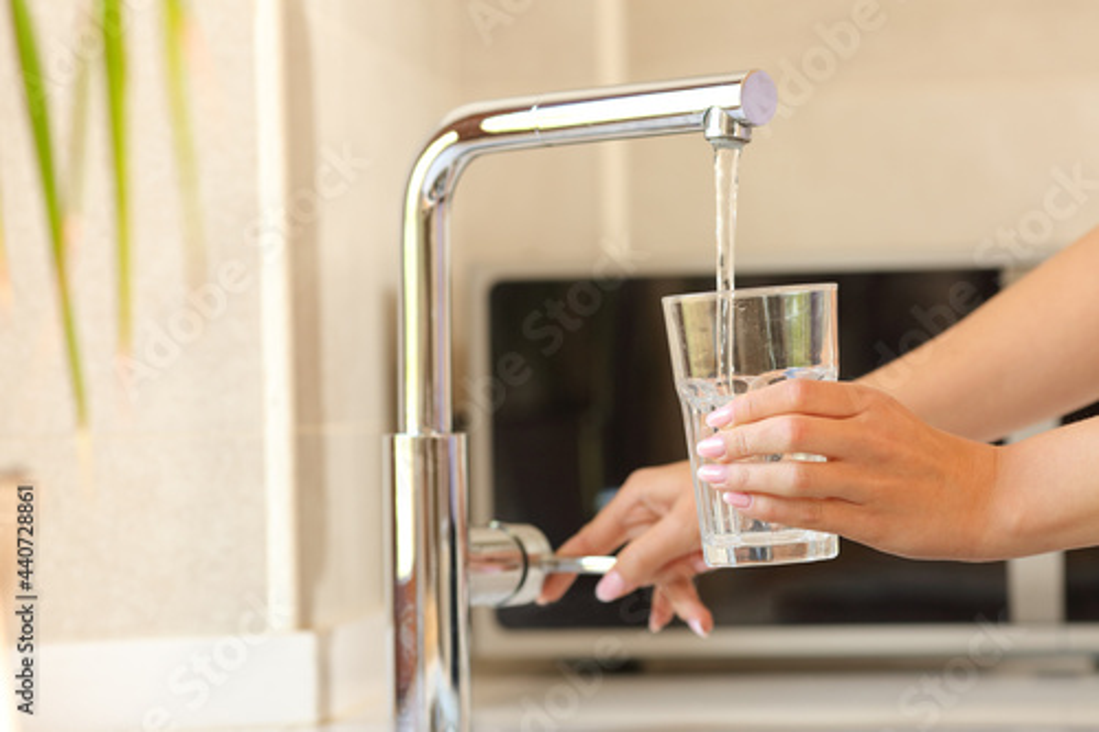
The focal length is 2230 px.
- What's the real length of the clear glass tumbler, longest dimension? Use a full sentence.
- The object referred to as the clear glass tumbler is roughly 121 mm long.
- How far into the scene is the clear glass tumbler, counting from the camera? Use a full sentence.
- The depth of the clear glass tumbler is 969 mm.
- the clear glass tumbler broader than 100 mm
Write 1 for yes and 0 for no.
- 0
